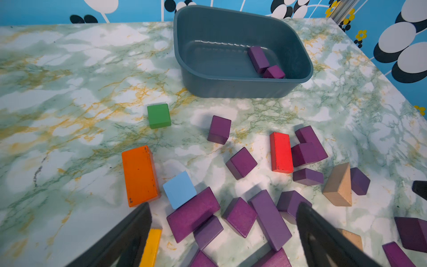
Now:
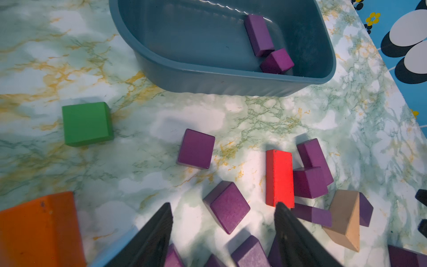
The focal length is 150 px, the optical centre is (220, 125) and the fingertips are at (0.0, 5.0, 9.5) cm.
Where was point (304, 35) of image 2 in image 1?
[291, 54]
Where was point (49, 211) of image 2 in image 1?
[147, 152]
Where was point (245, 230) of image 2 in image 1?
[257, 187]
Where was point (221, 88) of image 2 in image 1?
[233, 92]
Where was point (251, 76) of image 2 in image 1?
[251, 80]
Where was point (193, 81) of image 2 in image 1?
[215, 88]
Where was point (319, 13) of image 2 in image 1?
[297, 38]
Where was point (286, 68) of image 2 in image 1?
[278, 77]
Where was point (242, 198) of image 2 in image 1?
[252, 158]
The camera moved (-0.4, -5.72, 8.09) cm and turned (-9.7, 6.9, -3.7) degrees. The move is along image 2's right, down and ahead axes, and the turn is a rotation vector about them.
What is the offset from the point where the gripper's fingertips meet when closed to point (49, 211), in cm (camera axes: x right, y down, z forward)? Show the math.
Match in image 1: (147, 152)
Lens distortion: small
Corrected for the turn = (147, 152) rotated by (9.7, -6.9, 3.7) degrees = (123, 122)
Parallax in y = 122 - 211 = -89 px
Pixels from centre = 122 - 125 = -3 px
Depth = (focal length × move down - pixels from centre × move ahead) / parallax = (150 × (-5.72) - (-3) × 8.09) / (-89) = (-858 - (-24.27)) / (-89) = -833.73 / (-89) = 9.4 cm
Right of the camera ≈ -10.8 cm
Down from the camera ≈ 5.0 cm
From the fingertips = (right, down, depth) - fingertips = (-10.8, 5.0, 9.4) - (0.0, 5.0, 9.5) = (-10.8, 0.0, -0.1) cm
Between the fingers? no
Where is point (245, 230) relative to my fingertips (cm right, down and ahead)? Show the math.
Match in image 1: (257, 187)
Lens distortion: small
Corrected for the turn = (257, 187) rotated by (9.7, -6.9, 3.7) degrees = (234, 160)
Parallax in y = 160 - 230 = -70 px
Pixels from centre = 160 - 125 = 35 px
Depth = (focal length × move down - pixels from centre × move ahead) / parallax = (150 × (-5.72) - 35 × 8.09) / (-70) = (-858 - 283.15) / (-70) = -1141.15 / (-70) = 16.3 cm
Right of the camera ≈ 2.7 cm
Down from the camera ≈ 10.8 cm
From the fingertips = (right, down, depth) - fingertips = (2.7, 10.8, 16.3) - (0.0, 5.0, 9.5) = (2.7, 5.8, 6.8) cm
Between the fingers? no
